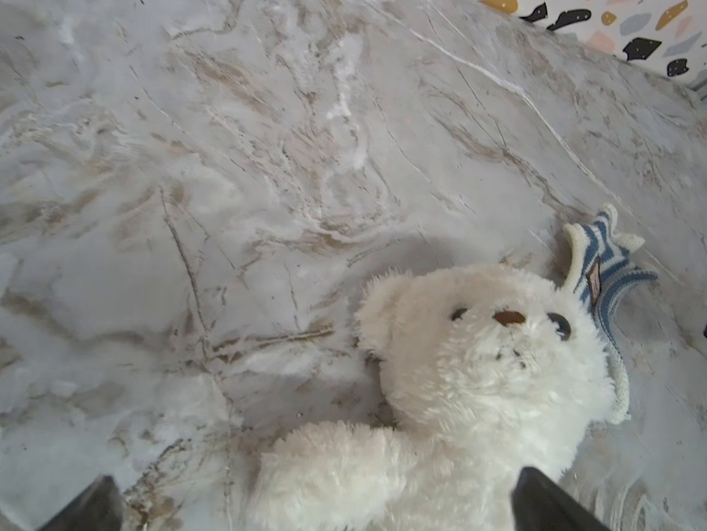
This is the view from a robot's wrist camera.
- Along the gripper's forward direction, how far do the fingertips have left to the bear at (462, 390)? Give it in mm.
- 82 mm
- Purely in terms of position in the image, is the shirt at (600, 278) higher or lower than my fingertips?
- higher
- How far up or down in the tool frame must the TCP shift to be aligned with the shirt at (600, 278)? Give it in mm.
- 79 mm down
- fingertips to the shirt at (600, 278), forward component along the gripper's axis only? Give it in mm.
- 255 mm
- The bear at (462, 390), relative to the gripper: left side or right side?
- right
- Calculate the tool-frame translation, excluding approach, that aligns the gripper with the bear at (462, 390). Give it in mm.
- 71 mm right, then 43 mm down
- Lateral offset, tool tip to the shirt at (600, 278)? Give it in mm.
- 264 mm right
